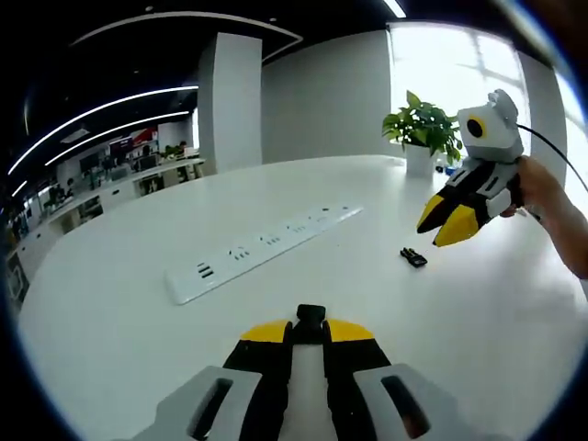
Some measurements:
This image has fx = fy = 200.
Operator: How far is the spot at pixel (329, 314) from the spot at pixel (186, 111)? Report lengths in m.
Robot: 5.64 m
Operator: distance from camera to the spot at pixel (186, 111)? Report lengths in m.
Robot: 3.69 m
Operator: Who's closer to the camera, the spot at pixel (366, 149) or the spot at pixel (280, 97)?
Robot: The spot at pixel (366, 149)
Operator: How much further from the lens than the spot at pixel (329, 314) is the spot at pixel (338, 107)? Report lengths in m.
Robot: 2.00 m
Operator: For my depth test, please say which of the spot at pixel (170, 120) and the spot at pixel (273, 66) is the farther object.
Robot: The spot at pixel (170, 120)
Operator: How far apart are the spot at pixel (273, 66) and the spot at pixel (338, 107) in real space, point to point? Report lengths in m.
Robot: 1.59 m
Operator: Say how far the spot at pixel (280, 97) is from the spot at pixel (366, 149). Report lengths in m.
Robot: 1.70 m
